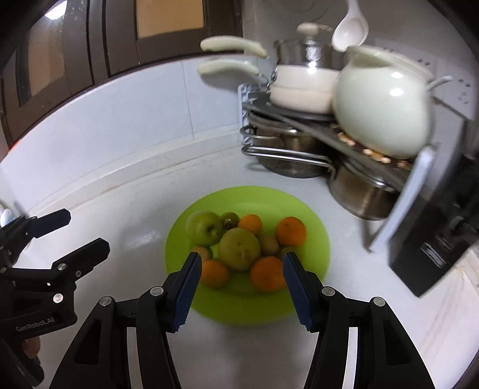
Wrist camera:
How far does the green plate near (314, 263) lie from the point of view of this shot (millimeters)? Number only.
207
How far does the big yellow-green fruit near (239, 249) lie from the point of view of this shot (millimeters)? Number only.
194
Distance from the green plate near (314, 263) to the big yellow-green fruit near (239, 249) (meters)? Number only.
0.096
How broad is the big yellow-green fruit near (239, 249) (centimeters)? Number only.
4.6
